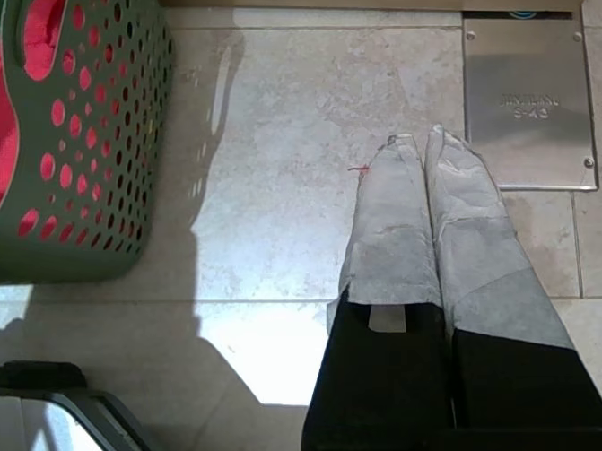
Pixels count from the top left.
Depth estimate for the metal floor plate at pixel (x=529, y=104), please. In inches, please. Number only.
29.0

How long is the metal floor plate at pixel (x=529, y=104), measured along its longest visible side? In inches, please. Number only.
9.2

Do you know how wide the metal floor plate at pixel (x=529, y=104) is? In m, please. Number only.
0.163

